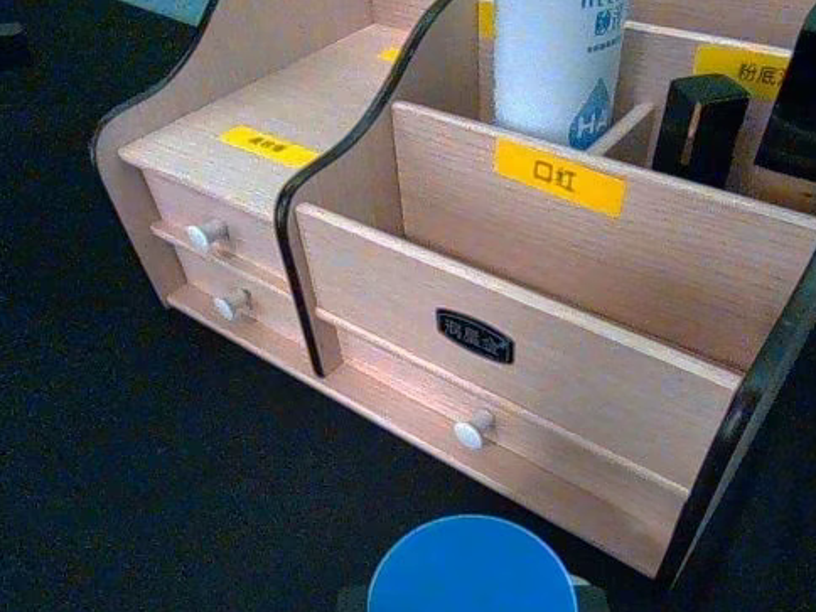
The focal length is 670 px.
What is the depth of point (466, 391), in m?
0.240
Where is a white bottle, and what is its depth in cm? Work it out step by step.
Position in the image: (558, 63)
Edge pixels: (492, 69), (619, 73)
Span in pixels = √((619 − 492)² + (73 − 69)²) = 127 px
Physical span ≈ 4.4 cm
Distance from the camera = focal length × physical span / span in pixels = 670 × 4.4 / 127 = 23.2 cm
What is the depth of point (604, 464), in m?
0.223
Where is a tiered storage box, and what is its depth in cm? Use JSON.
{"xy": [580, 319], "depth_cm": 18.7}
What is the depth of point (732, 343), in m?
0.226
